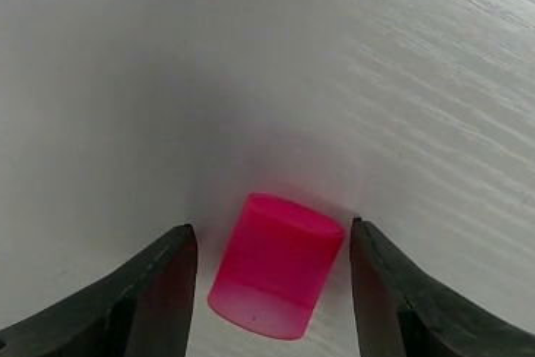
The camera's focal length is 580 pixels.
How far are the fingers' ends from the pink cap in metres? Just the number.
0.010
